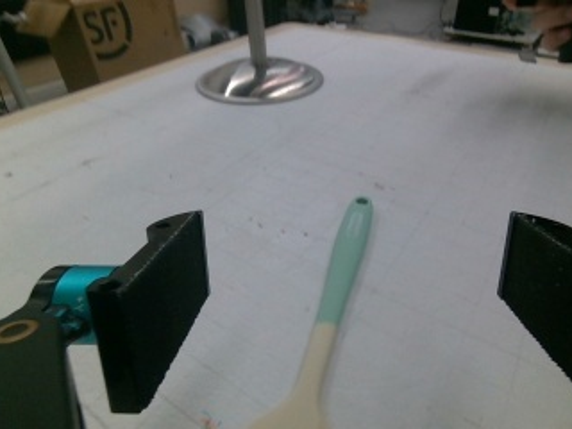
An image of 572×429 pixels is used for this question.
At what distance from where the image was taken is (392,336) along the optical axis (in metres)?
0.180

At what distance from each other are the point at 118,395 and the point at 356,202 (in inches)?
8.04

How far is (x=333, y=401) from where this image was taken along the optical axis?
15.8cm

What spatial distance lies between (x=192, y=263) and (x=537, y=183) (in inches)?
10.96

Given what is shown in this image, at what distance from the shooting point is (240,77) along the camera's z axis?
0.450m

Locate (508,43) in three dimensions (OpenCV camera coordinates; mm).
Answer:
(1660, -1275, 2754)

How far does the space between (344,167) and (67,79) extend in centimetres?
194.7

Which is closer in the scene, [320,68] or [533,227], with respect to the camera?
[533,227]

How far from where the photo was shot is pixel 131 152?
1.103 ft

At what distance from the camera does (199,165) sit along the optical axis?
12.41 inches

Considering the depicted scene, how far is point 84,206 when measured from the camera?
0.911 feet

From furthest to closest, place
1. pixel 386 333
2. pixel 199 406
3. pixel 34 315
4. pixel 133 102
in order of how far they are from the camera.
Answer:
1. pixel 133 102
2. pixel 386 333
3. pixel 199 406
4. pixel 34 315

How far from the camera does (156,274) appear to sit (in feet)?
0.254

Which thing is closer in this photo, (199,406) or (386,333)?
(199,406)

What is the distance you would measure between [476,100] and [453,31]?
306.3 centimetres

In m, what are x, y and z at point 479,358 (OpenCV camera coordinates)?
(0.088, 0.065, 0.168)

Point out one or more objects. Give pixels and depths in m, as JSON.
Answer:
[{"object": "spatula", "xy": [340, 276], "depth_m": 0.208}]

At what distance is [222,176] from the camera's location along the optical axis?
30.1cm
